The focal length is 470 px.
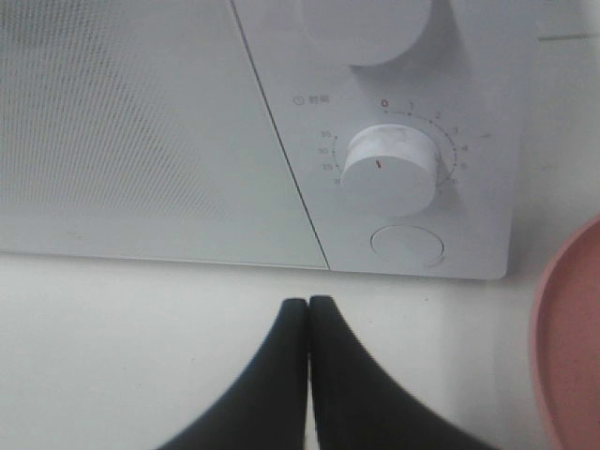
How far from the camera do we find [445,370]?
23.7cm

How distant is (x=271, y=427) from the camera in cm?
6.6

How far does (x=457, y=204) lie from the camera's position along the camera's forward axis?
202 millimetres

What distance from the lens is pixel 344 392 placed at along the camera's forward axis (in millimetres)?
76

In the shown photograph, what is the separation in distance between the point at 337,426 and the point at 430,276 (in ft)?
0.639

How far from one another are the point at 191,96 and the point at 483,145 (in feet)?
0.376

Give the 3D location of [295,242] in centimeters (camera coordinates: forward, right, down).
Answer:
(25.4, -0.3, 1.8)

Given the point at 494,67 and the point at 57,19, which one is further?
the point at 57,19

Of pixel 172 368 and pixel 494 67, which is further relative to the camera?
pixel 172 368

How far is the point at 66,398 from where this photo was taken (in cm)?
27.5

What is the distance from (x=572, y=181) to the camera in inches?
11.71

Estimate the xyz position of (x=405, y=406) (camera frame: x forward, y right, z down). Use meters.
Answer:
(0.071, 0.016, 0.030)

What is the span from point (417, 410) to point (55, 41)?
0.614 ft

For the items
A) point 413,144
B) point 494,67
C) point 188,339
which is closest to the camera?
point 494,67

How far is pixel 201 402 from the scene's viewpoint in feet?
0.837

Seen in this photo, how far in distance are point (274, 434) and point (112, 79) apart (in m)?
0.171

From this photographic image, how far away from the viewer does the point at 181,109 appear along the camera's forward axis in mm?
197

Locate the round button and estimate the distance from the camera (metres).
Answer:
(407, 246), 0.234 metres
